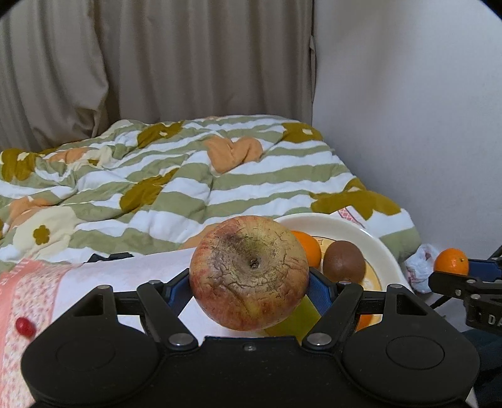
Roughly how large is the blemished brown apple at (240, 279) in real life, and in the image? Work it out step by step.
True size ≈ 6.4 cm
Endpoints: (202, 308), (296, 238)
Size in pixels = √((296 - 202)² + (308 - 238)²) = 117 px
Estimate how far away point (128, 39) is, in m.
0.79
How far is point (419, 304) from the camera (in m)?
0.07
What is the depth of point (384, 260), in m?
0.26
